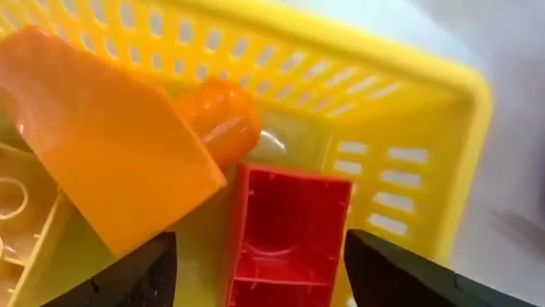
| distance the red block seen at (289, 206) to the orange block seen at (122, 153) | 52 mm |
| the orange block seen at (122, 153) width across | 35 mm |
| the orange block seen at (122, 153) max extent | 62 mm |
